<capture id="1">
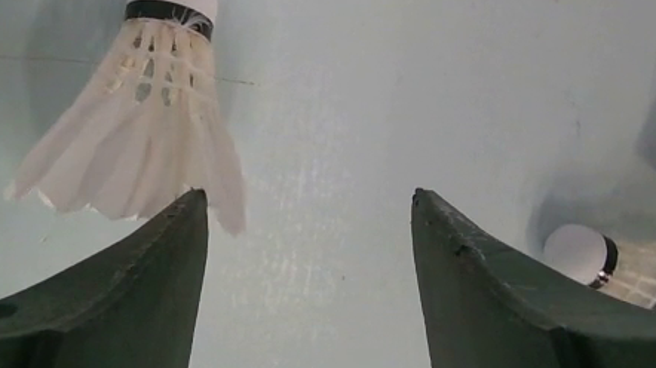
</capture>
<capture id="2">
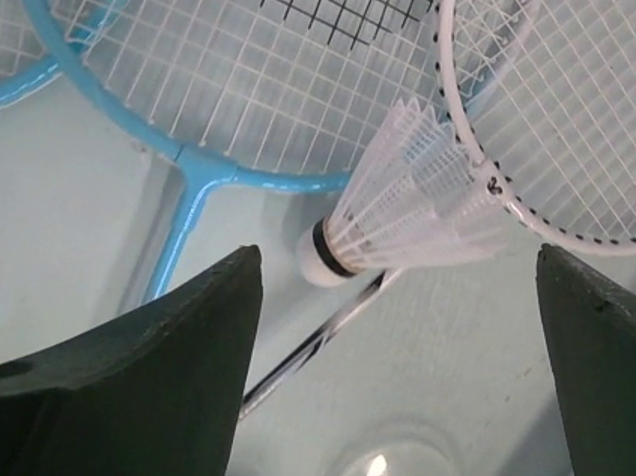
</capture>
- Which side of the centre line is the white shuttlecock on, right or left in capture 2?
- right
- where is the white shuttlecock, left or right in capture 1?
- left
